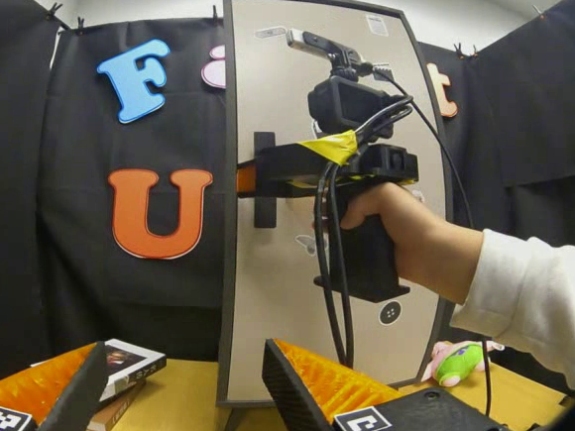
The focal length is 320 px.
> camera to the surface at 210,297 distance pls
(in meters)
0.808 m.
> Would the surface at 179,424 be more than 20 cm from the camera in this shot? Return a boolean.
True
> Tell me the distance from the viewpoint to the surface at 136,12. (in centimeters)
119.0 cm.
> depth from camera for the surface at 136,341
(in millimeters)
780 mm.
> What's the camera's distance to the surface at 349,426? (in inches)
3.0 in.
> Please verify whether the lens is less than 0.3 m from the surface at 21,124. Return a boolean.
False
